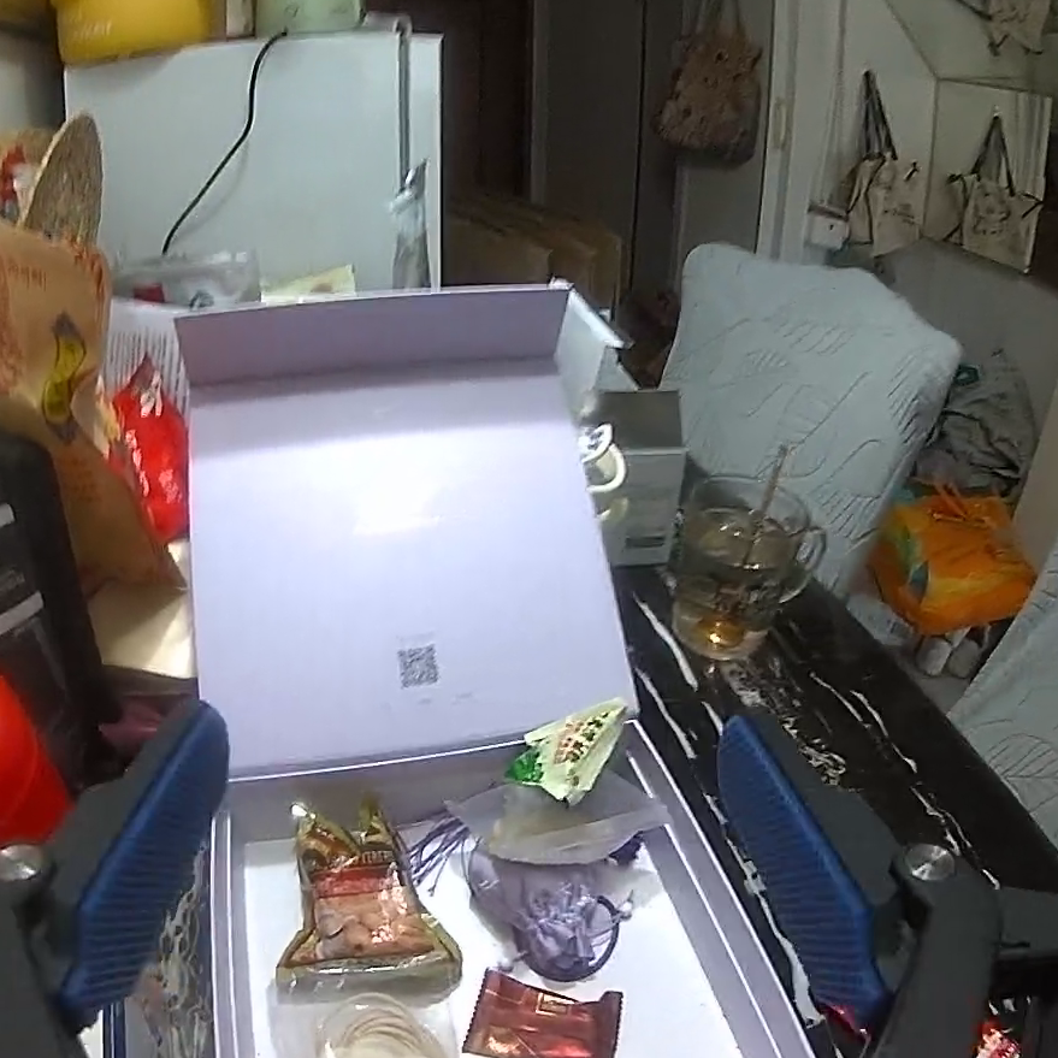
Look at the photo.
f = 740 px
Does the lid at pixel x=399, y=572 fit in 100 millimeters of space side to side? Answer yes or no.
no

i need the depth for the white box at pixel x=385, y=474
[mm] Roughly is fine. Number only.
402

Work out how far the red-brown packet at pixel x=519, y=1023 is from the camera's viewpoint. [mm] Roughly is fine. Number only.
265

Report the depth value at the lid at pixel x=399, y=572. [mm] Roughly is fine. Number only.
381

